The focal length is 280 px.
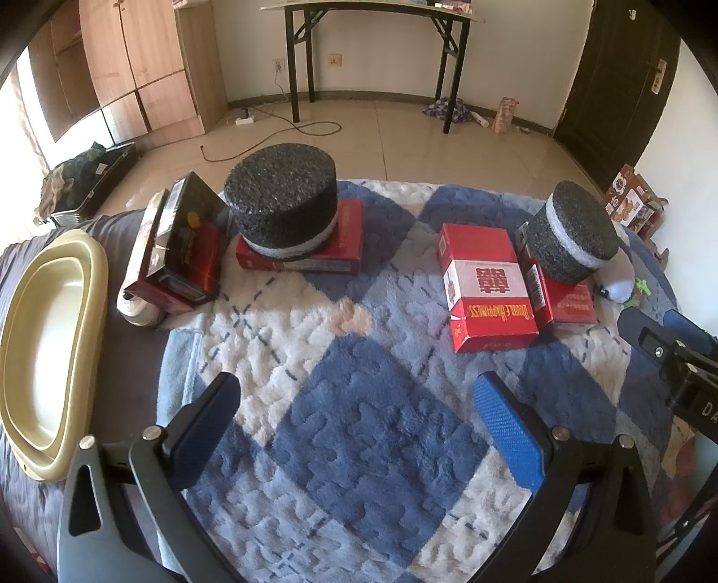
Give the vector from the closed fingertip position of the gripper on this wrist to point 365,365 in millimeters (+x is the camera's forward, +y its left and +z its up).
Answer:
(27, -5, -6)

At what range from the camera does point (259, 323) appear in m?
0.17

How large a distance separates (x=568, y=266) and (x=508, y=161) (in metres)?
1.35

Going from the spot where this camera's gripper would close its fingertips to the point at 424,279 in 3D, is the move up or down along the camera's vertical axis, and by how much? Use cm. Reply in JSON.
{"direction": "up", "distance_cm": 4.6}

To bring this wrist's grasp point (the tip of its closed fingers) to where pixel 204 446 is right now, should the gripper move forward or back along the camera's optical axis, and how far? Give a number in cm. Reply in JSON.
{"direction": "back", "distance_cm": 6.2}

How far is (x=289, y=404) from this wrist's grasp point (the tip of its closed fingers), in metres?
0.05

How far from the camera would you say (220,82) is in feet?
3.75

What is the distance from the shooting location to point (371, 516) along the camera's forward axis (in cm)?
11.9

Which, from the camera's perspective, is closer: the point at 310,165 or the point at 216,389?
the point at 216,389

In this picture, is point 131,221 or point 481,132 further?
point 481,132

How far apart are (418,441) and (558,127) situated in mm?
2326

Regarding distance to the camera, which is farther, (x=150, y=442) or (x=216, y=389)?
(x=216, y=389)

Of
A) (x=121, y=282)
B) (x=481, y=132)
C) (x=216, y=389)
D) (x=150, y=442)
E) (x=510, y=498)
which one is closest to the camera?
(x=150, y=442)

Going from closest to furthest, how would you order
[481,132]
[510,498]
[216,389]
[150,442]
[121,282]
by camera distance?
1. [150,442]
2. [216,389]
3. [510,498]
4. [121,282]
5. [481,132]

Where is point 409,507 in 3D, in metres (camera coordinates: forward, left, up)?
(0.121, -0.030, -0.120)

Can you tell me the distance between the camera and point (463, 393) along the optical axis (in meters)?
0.15

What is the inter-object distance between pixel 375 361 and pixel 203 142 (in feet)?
4.98

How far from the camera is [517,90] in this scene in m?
1.21

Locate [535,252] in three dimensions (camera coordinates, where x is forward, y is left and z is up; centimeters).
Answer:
(17.1, -13.1, 3.2)

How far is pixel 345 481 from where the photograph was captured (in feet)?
0.42

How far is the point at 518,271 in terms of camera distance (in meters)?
0.17

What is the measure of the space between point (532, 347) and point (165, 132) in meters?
1.80

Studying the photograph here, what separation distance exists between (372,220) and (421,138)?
47.53 inches

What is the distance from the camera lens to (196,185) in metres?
0.16

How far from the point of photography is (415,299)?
0.584 ft

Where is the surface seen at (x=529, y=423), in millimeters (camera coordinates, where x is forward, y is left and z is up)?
(67, -54, -40)

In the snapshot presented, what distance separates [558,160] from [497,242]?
180.3cm
